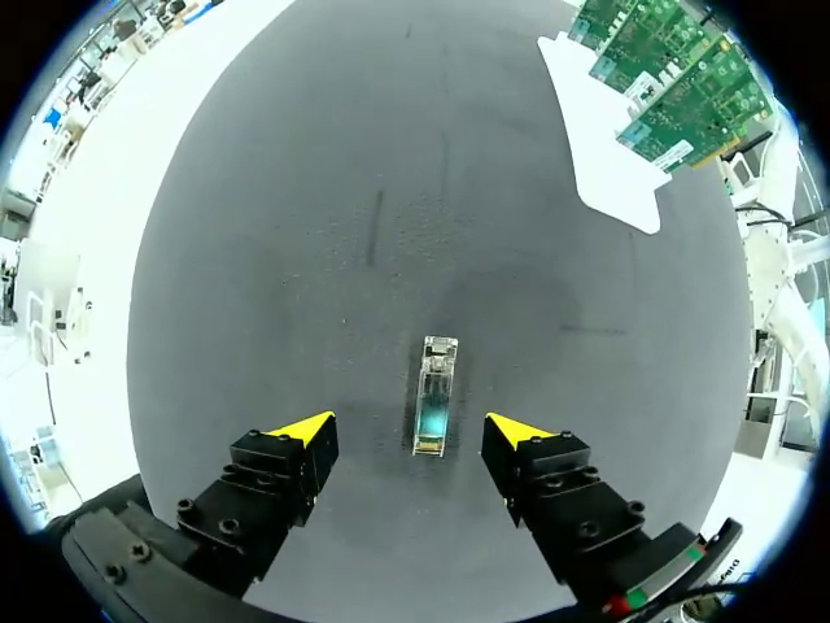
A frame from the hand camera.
**Is the optical module's width under 40 mm? Return a boolean.**
true

**Looking at this photo, what's the depth of the table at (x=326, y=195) (millimetres)?**
130

**Estimate, in the real 3D scene, the distance from the table to the optical module at (x=436, y=397). Report lengths in millimetres.**
116

